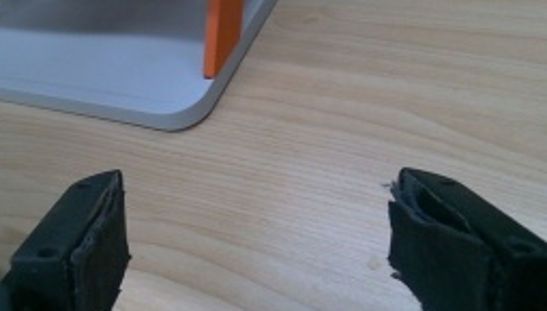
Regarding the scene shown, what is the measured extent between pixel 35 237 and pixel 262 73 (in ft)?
0.697

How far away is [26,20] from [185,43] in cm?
14.5

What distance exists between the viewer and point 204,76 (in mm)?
255

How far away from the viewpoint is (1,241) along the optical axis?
22.2 cm

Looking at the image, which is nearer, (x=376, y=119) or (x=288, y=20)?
(x=376, y=119)

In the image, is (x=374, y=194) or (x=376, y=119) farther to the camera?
(x=376, y=119)

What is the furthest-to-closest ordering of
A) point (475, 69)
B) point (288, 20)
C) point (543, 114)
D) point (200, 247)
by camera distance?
point (288, 20)
point (475, 69)
point (543, 114)
point (200, 247)

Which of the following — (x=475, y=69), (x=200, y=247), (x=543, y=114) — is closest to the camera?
(x=200, y=247)

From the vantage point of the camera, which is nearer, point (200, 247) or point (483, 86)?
point (200, 247)

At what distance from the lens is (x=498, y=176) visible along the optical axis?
21.0cm

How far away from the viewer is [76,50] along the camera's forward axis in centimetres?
29.7

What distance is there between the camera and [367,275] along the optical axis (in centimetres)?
18.9

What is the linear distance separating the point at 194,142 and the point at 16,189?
0.336 ft

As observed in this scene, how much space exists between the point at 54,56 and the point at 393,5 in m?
0.219

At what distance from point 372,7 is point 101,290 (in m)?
0.261

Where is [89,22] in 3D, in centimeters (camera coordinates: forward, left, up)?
(31.6, 12.9, 9.3)

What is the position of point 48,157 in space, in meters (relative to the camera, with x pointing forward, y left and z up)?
(0.254, 0.129, -0.001)

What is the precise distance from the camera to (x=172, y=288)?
19.5 cm

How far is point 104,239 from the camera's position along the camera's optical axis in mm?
80

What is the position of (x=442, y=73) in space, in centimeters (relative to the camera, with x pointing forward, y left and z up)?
(25.3, -8.7, 4.2)

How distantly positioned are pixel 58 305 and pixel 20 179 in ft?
0.695

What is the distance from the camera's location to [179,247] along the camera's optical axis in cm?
20.7

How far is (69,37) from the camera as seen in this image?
0.308 metres
